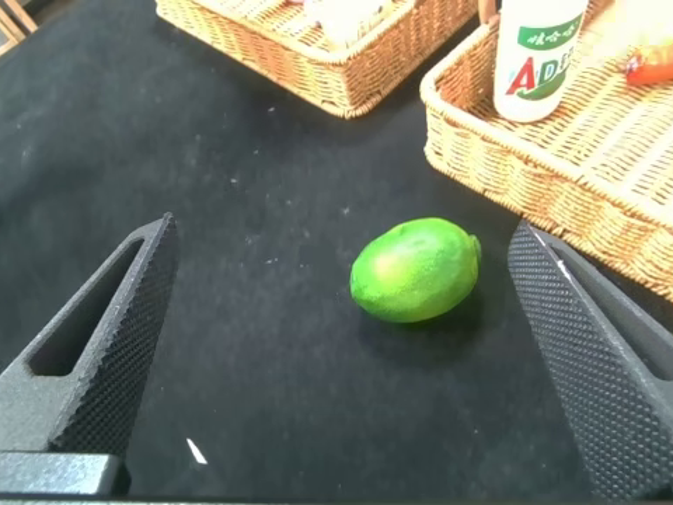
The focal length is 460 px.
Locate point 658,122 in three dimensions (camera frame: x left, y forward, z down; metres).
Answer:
(-0.237, 0.349, -0.096)

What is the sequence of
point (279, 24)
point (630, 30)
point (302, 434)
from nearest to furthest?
point (302, 434), point (630, 30), point (279, 24)

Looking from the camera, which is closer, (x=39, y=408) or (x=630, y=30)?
(x=39, y=408)

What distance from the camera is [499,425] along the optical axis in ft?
0.891

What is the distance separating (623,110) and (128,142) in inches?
18.30

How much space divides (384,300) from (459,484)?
0.112 m

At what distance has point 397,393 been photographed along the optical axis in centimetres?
29.4

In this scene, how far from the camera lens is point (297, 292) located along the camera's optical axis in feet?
1.139

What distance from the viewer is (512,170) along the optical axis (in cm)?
30.9

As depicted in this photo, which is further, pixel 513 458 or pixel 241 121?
pixel 241 121

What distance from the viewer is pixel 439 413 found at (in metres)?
0.282

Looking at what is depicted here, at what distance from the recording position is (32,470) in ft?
0.197

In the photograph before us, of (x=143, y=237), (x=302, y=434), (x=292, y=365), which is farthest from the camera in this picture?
(x=292, y=365)

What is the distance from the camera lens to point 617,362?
0.084m

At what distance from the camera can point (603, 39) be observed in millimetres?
400

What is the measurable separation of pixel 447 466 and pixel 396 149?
252 millimetres

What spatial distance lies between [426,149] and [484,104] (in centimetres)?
6.7

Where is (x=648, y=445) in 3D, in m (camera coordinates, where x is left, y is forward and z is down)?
(-0.050, 0.075, 0.031)

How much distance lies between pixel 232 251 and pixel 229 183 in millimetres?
78

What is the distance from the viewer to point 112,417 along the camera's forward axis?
83mm

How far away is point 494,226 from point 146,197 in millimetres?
318

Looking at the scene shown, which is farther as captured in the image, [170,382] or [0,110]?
[0,110]

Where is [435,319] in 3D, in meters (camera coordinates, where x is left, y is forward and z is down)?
(-0.067, 0.314, 0.045)
